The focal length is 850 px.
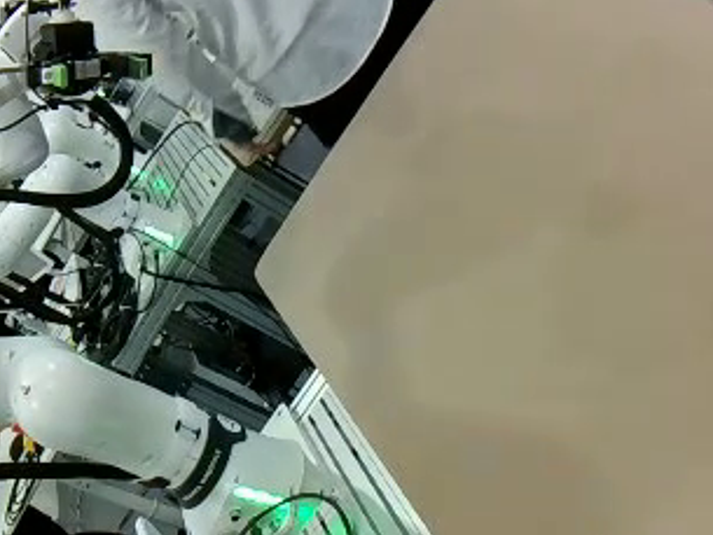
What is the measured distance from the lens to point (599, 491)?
1.752ft

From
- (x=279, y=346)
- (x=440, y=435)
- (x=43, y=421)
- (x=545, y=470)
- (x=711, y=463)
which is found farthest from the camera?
(x=279, y=346)

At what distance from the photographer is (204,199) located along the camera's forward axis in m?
2.090

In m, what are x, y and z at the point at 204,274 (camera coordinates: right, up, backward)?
(-0.393, -0.016, -2.172)

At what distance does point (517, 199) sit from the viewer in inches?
30.52

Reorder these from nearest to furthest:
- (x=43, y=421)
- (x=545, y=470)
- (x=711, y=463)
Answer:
1. (x=711, y=463)
2. (x=545, y=470)
3. (x=43, y=421)

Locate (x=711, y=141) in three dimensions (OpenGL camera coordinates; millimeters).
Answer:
(272, 100, -608)

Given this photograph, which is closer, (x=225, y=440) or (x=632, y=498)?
(x=632, y=498)

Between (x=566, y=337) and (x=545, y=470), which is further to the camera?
(x=566, y=337)

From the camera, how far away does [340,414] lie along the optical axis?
110.9 centimetres

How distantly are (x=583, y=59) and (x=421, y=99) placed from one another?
27.4 centimetres

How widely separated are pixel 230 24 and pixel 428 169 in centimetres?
63.3

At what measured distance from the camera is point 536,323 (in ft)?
2.195

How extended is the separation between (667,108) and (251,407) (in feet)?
7.178

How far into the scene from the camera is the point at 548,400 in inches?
24.17

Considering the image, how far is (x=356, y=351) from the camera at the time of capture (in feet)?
2.825

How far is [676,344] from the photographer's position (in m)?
0.544

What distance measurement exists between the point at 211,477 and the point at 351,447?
0.181 meters

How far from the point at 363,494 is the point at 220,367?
69.05 inches

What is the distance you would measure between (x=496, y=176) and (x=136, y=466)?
21.60 inches

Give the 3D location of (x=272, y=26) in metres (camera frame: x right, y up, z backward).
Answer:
(-0.140, 0.413, -1.407)

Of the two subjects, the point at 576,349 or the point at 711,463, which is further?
the point at 576,349

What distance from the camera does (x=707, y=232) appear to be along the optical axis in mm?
571
